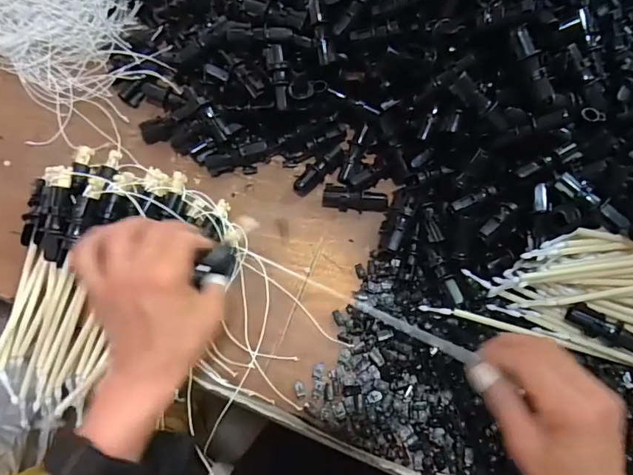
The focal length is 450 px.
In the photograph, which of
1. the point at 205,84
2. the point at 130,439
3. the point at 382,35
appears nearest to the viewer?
the point at 130,439

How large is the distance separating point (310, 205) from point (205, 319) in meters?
0.188

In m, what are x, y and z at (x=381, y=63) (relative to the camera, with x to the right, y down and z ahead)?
(0.065, -0.173, 0.440)

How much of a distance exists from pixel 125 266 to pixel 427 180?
11.11 inches

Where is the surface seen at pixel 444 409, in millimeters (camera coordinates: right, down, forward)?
(112, 150, 384)

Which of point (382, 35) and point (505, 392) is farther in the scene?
point (382, 35)

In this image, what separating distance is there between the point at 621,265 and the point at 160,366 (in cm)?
37.8

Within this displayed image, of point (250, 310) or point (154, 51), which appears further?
point (154, 51)

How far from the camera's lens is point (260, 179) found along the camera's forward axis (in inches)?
19.18

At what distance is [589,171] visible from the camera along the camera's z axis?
14.92 inches

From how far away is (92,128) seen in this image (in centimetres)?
50.8

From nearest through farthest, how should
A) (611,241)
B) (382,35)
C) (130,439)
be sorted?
(130,439) → (611,241) → (382,35)

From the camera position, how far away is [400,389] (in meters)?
0.392

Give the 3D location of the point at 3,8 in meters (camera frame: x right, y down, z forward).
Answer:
(-0.355, -0.260, 0.525)

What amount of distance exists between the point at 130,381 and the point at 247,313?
5.61 inches

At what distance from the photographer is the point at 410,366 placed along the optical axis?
395mm

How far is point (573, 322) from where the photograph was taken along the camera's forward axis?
392 millimetres

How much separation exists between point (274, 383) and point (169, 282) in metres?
0.144

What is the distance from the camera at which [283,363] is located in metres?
0.410

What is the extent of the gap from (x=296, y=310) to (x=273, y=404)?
86mm

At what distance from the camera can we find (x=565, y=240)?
0.378 meters

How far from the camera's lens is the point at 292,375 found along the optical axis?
1.328ft

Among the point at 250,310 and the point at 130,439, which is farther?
the point at 250,310
